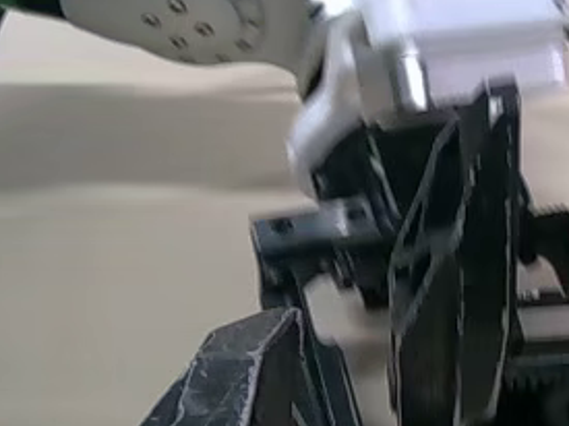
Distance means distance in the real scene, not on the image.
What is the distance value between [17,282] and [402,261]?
16.2 centimetres

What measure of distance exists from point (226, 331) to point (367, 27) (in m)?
0.102

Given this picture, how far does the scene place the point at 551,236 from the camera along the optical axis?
18.4 cm

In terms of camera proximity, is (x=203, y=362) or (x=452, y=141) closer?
(x=203, y=362)

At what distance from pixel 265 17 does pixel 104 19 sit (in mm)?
52

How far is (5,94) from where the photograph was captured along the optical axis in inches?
14.02

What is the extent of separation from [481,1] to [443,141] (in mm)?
44

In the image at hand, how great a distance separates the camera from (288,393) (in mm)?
88

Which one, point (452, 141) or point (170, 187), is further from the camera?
point (170, 187)

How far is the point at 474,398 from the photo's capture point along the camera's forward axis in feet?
0.418

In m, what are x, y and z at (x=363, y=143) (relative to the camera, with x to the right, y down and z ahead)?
(0.021, -0.018, 0.212)

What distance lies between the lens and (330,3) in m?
0.240

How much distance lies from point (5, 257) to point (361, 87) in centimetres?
15.1

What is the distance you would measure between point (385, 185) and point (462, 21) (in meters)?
0.052

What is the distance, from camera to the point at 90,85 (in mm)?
359

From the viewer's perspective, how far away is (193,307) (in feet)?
0.850

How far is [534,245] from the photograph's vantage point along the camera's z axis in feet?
0.608

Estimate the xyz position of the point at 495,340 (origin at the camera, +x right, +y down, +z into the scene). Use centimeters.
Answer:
(3.3, 2.0, 12.3)

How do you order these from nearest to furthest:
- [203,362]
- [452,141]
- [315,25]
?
1. [203,362]
2. [452,141]
3. [315,25]

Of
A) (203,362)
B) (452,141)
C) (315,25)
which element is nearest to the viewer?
(203,362)

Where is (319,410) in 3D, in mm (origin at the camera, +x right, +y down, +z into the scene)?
(7, 41, 167)

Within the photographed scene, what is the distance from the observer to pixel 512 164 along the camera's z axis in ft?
0.373
